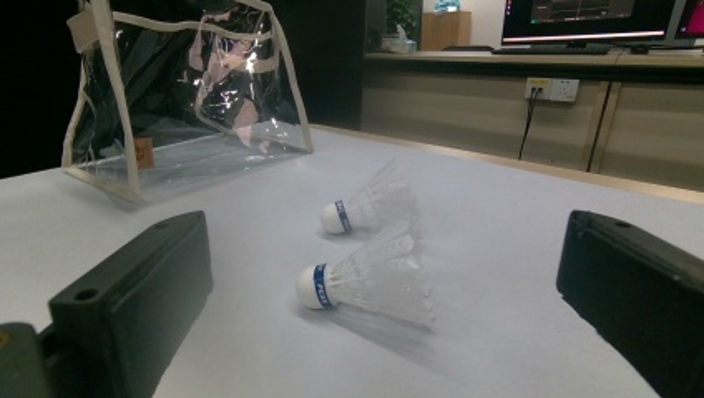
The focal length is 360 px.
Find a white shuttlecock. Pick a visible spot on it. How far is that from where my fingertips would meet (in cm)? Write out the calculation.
Where the fingertips would meet: pixel (379, 226), depth ≈ 11.2 cm
White shuttlecock: pixel (379, 204), depth ≈ 28.4 cm
Forward = object depth - fingertip depth = 28.4 - 11.2 = 17.2 cm
Right of the fingertips ≈ 1.4 cm
Down from the fingertips ≈ -0.4 cm
Total distance = sqrt(forward^2 + right^2 + down^2) = sqrt(17.2^2 + 1.4^2 + (-0.4)^2) = 17.3 cm
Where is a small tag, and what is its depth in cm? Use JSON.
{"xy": [143, 141], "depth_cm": 35.7}
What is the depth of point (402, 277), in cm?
18.9
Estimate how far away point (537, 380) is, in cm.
17.1
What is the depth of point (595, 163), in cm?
106.1
